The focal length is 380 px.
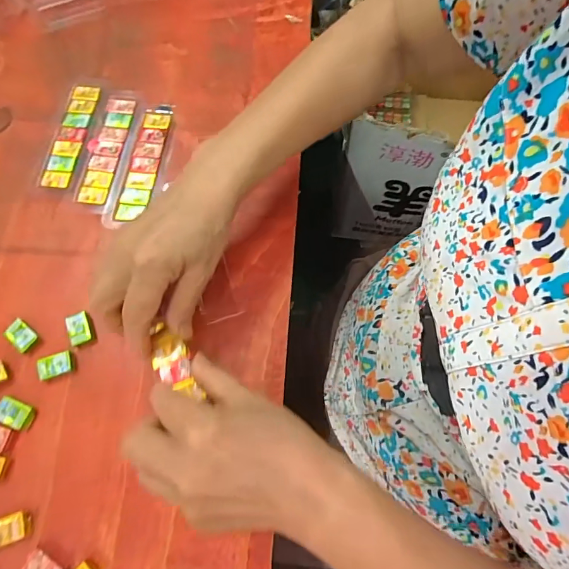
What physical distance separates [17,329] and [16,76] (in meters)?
0.28

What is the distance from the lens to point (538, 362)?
183mm

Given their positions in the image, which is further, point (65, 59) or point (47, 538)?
point (65, 59)

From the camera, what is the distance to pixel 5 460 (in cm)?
28.2

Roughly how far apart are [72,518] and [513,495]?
28.8cm

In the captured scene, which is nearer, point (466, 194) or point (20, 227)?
point (466, 194)

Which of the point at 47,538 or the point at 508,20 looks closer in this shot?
the point at 508,20

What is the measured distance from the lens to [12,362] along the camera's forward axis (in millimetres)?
307

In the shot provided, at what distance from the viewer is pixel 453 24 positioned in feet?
0.80

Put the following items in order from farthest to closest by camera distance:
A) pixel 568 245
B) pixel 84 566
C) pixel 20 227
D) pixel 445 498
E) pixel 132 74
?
pixel 132 74
pixel 20 227
pixel 445 498
pixel 84 566
pixel 568 245

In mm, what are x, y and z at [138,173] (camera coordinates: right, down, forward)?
(-136, -103, 355)

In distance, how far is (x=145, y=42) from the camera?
417 mm

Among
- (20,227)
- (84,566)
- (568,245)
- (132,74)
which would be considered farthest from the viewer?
(132,74)

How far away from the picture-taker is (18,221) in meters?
0.35

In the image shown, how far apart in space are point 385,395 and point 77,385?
24.9 centimetres

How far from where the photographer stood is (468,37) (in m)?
0.24

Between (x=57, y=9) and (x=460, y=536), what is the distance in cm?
65.1

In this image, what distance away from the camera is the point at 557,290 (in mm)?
177

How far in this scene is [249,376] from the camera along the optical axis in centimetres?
30.6

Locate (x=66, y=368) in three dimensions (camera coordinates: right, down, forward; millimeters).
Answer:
(-171, 66, 300)

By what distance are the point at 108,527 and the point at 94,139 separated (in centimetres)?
33.3

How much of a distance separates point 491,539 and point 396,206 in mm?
433

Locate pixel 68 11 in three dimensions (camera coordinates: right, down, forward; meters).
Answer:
(-0.241, -0.305, 0.425)
